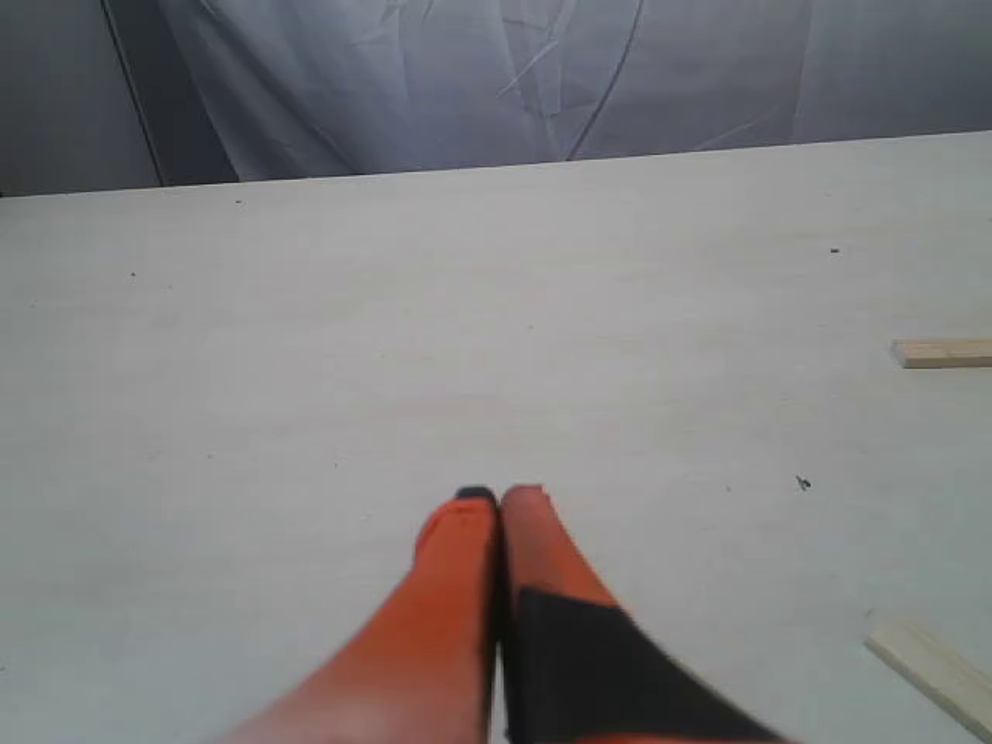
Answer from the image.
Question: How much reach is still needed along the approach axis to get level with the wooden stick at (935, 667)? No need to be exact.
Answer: ~11 centimetres.

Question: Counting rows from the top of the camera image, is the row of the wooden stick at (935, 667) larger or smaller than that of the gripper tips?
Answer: Larger.

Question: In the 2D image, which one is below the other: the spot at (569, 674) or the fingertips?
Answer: The spot at (569, 674).

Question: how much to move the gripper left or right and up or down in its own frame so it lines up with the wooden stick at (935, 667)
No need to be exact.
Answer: Right by 16 centimetres and down by 13 centimetres.

